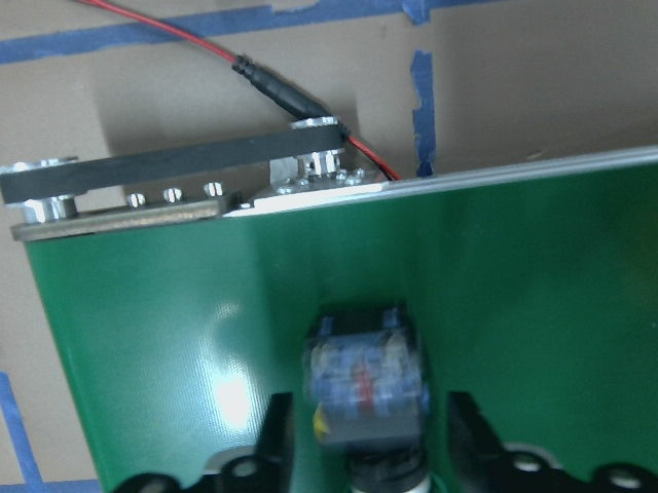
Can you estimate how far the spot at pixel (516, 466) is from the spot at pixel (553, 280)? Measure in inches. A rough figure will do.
3
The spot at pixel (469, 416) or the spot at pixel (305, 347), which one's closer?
spot at pixel (469, 416)
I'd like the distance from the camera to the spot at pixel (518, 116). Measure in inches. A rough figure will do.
9
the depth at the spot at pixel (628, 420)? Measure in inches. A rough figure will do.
7
